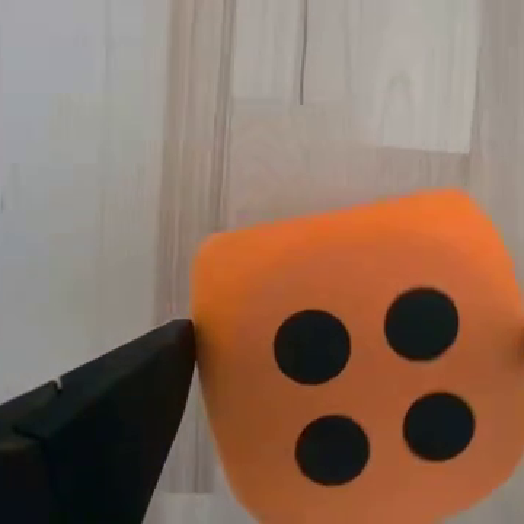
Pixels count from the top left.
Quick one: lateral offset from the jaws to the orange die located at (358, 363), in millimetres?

3 millimeters left.

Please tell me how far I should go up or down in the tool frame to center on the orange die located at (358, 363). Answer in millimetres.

3 millimeters down.

